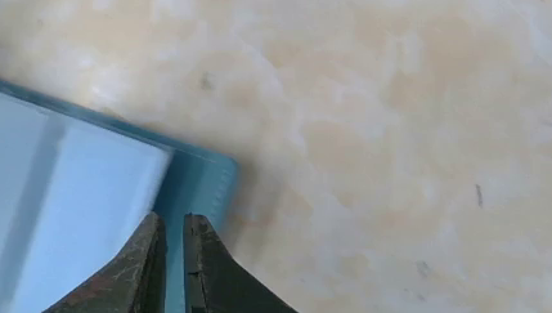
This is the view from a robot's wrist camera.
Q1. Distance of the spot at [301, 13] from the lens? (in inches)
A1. approximately 8.5 inches

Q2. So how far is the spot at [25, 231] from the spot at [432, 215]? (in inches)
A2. approximately 6.0 inches

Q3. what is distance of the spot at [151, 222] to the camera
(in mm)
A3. approximately 131 millimetres

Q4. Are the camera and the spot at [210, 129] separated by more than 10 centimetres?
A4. yes

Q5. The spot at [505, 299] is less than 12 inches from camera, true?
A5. yes

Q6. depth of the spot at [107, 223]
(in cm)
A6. approximately 20.1 centimetres

